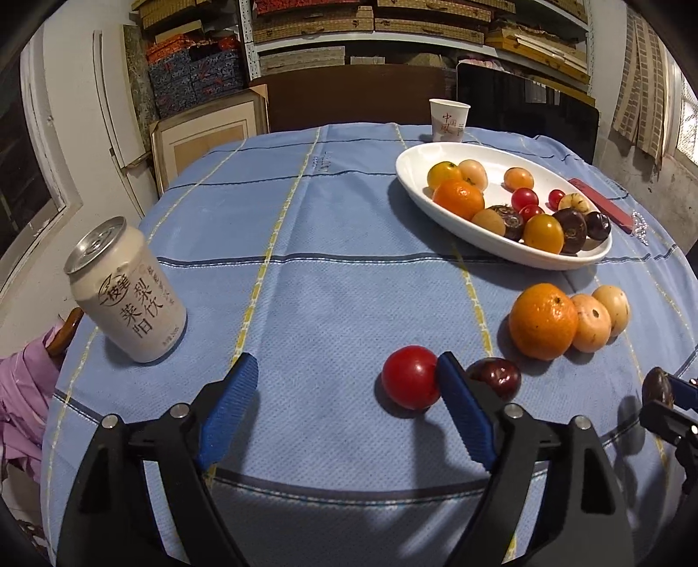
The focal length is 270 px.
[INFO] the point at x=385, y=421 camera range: 0.125 m
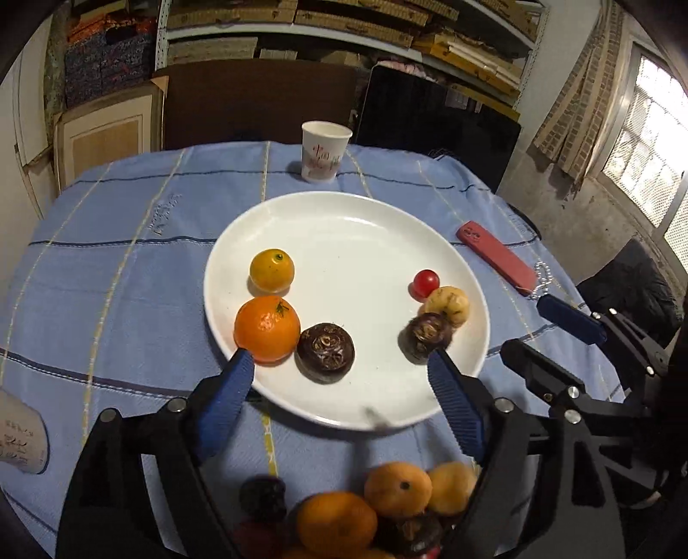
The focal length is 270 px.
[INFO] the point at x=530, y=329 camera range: 0.275 m
